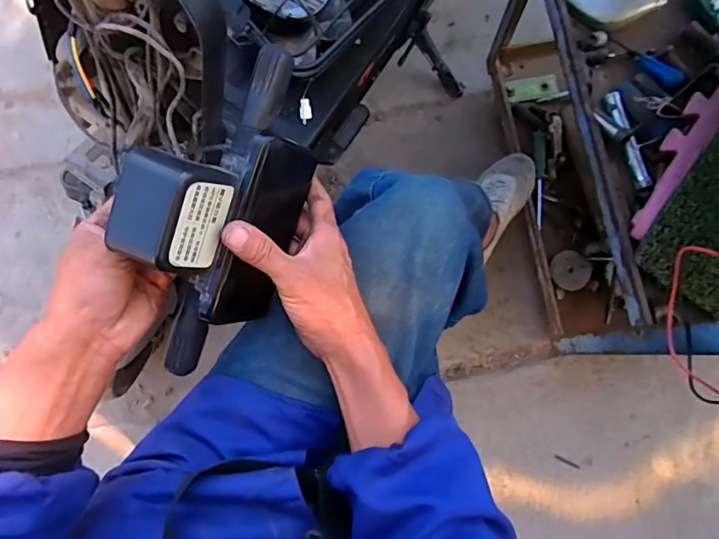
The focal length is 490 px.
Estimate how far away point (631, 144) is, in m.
0.67
